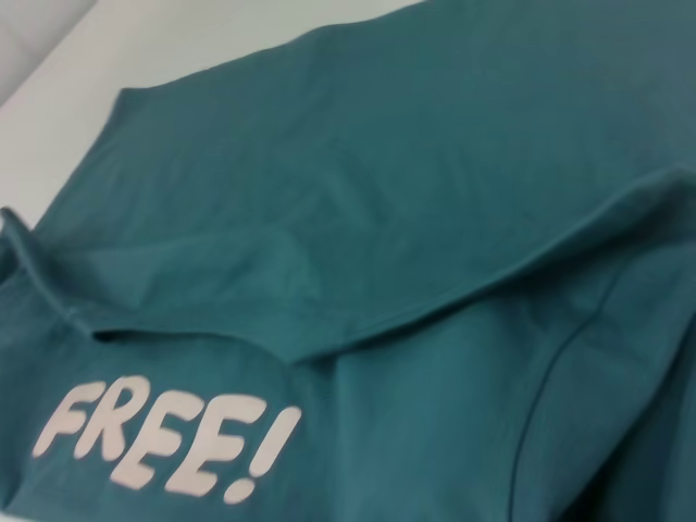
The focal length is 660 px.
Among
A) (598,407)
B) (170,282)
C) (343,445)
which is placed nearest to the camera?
(598,407)

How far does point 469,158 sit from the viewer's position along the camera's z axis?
37.4 centimetres

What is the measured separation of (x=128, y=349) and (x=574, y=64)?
31.4 cm

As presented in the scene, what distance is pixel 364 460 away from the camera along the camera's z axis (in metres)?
0.273

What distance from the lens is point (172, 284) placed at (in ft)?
1.396

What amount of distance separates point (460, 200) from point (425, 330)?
0.087m

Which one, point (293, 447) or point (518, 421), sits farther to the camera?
point (293, 447)

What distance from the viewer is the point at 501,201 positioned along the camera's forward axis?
0.341 meters

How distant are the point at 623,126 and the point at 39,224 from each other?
477 mm

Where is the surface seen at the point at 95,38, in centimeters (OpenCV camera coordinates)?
(-34.5, -29.9, 88.5)

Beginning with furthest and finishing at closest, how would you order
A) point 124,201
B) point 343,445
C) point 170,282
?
point 124,201 > point 170,282 > point 343,445

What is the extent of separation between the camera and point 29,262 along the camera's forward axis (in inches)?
19.37

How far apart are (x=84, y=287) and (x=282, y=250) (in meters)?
0.169

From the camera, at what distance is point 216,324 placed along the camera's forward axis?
37.7cm

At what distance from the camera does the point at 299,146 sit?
1.526ft

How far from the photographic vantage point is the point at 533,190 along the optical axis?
334 mm

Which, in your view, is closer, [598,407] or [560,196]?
[598,407]

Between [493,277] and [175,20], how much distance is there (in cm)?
62.5

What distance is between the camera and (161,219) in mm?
486

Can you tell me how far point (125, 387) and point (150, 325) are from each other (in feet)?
0.135

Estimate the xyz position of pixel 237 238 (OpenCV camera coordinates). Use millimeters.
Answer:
(-75, -16, 425)

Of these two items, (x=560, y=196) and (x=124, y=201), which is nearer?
(x=560, y=196)

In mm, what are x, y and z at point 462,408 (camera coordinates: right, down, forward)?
(43, 58, 263)
